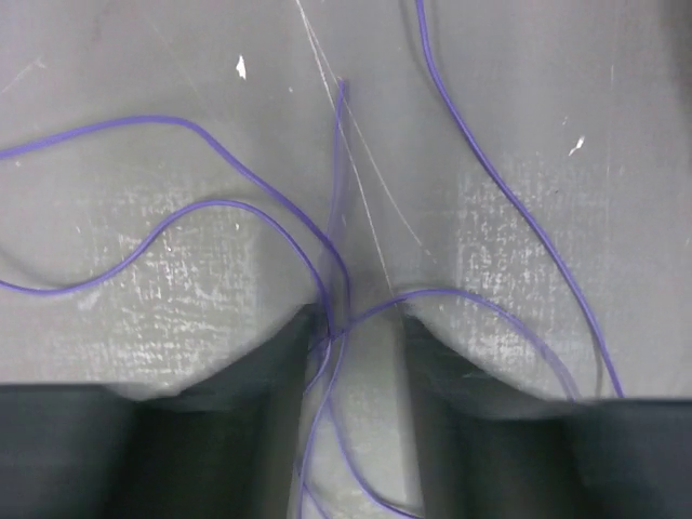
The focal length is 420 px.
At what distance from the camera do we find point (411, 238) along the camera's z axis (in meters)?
0.147

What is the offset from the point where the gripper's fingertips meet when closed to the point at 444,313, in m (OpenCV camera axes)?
(0.033, 0.000, 0.004)

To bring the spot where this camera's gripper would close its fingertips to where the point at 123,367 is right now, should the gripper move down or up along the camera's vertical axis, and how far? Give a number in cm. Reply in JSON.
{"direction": "down", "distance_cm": 2.2}

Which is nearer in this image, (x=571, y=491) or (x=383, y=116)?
(x=571, y=491)

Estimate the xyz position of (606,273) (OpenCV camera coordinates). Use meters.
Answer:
(0.090, 0.005, 0.149)

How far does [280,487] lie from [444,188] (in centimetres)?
10.2

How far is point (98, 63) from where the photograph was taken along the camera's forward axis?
5.40 inches

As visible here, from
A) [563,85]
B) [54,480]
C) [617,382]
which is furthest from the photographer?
[617,382]

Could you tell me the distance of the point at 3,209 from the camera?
0.148 metres

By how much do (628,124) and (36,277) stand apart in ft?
0.701

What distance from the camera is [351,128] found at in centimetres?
14.0

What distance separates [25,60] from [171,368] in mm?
116

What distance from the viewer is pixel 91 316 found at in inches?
6.11

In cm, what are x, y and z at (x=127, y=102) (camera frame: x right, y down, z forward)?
(-7.5, -5.3, 14.0)

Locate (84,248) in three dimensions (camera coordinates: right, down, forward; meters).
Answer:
(-0.096, -0.004, 0.150)

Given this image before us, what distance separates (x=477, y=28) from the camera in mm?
133

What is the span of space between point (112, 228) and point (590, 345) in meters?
0.178

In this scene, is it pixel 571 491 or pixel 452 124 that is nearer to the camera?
pixel 571 491

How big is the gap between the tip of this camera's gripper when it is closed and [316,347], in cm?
2.1

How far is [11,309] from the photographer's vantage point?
0.155 metres

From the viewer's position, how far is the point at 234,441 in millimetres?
55

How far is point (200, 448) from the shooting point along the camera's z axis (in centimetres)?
5.1

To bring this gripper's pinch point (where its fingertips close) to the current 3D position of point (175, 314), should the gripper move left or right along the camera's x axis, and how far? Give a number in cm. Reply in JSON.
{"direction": "left", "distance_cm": 6.6}

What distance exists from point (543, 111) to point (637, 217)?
0.164 ft

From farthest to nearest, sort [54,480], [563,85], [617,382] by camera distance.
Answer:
[617,382] > [563,85] > [54,480]

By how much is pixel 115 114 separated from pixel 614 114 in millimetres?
166

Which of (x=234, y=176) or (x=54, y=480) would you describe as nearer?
(x=54, y=480)
